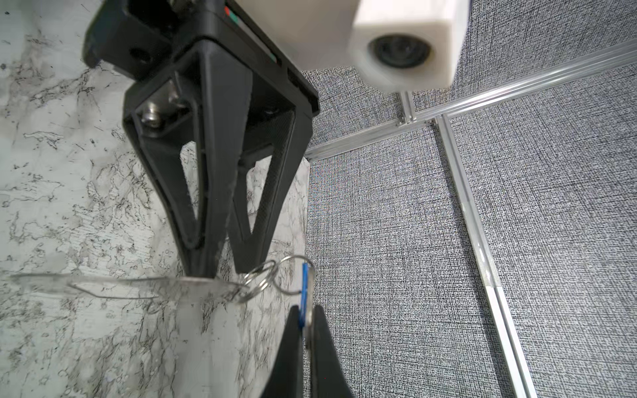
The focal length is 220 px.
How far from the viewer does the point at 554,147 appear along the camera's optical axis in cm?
54.2

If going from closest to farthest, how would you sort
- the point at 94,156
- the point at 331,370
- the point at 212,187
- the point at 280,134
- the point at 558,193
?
the point at 331,370 < the point at 212,187 < the point at 280,134 < the point at 94,156 < the point at 558,193

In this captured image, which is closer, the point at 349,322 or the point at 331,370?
the point at 331,370

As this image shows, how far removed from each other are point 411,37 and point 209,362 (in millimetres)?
491

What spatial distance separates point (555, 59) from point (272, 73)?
0.863 m

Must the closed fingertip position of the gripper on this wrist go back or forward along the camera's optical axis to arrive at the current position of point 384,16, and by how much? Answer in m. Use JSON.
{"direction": "back", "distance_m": 0.035}

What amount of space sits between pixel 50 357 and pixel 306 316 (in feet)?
1.092

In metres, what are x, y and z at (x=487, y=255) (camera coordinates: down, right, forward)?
(0.134, 0.396, 0.493)

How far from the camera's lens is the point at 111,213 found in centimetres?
30.3

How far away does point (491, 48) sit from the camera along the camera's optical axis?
567mm

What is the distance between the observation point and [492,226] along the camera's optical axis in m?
0.538

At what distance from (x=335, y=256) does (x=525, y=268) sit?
1.486ft

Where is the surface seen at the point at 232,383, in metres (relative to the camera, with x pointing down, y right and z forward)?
(0.332, -0.141, 0.410)

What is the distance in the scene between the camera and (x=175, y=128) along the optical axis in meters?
0.102

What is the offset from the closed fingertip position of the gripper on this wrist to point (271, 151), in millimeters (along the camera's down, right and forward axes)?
(-71, -20, 31)

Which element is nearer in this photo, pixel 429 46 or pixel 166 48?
pixel 429 46

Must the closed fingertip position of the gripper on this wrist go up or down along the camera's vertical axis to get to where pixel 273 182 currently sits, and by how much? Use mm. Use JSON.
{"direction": "up", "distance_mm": 54}

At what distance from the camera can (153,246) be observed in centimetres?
34.0

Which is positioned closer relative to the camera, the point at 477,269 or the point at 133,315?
the point at 133,315

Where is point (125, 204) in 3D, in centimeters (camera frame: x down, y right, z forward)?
(1.7, -26.2, 31.9)

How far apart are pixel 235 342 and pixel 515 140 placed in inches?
32.10

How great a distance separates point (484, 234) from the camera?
514 mm

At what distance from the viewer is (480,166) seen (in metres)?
0.605

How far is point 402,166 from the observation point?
2.380 feet

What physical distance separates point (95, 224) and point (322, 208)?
623 mm

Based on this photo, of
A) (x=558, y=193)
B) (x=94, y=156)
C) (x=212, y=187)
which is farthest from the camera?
(x=558, y=193)

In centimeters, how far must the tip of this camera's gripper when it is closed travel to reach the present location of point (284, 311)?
54.7
